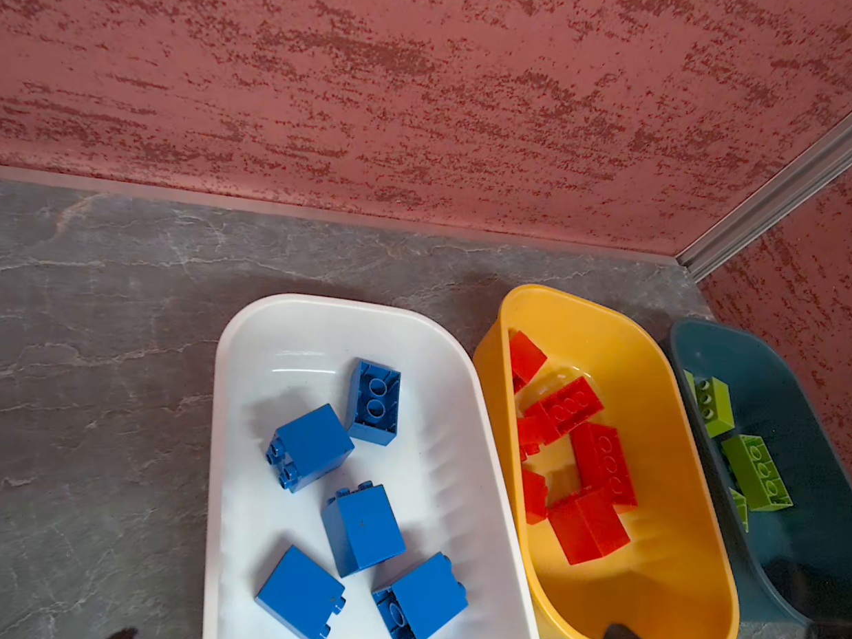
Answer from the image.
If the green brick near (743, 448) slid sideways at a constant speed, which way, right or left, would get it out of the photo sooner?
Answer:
right
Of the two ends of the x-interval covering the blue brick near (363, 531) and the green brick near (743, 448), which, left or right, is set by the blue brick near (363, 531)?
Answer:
left
